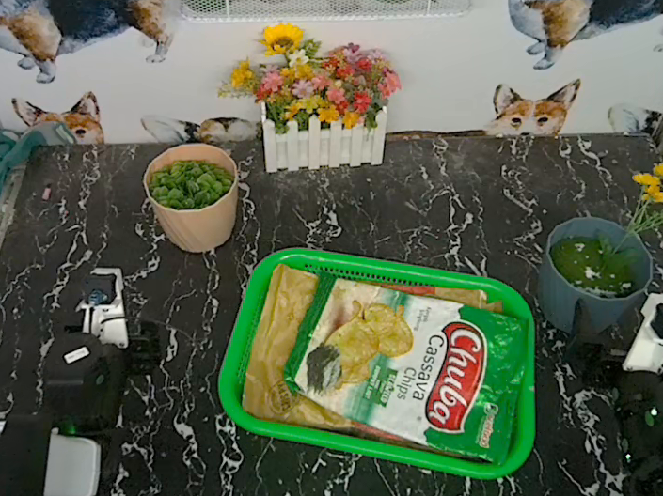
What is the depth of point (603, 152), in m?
1.23
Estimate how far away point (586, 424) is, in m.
0.91
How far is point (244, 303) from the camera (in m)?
0.92
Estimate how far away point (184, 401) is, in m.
0.94
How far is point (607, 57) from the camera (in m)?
1.15
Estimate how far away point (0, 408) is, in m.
0.94
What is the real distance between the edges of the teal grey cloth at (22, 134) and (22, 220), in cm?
16.3
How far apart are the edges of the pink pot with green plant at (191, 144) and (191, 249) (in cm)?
16.3
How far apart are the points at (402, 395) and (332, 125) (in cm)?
46.6
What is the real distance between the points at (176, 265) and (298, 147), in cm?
27.7
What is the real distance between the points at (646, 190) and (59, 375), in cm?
76.5
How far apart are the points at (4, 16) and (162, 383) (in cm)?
60.5
